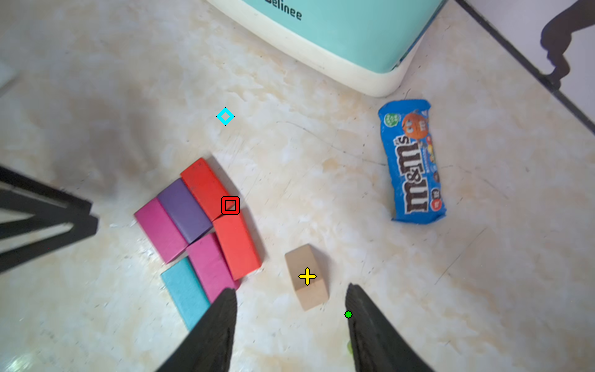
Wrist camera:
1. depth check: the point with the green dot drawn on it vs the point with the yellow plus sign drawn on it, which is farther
The point with the yellow plus sign drawn on it.
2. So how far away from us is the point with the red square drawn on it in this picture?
22.0 centimetres.
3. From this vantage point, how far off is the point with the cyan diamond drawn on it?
24.9 centimetres.
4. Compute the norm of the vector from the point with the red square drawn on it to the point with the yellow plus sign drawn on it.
10.3 centimetres.
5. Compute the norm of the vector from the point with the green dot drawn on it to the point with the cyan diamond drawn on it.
22.5 centimetres.
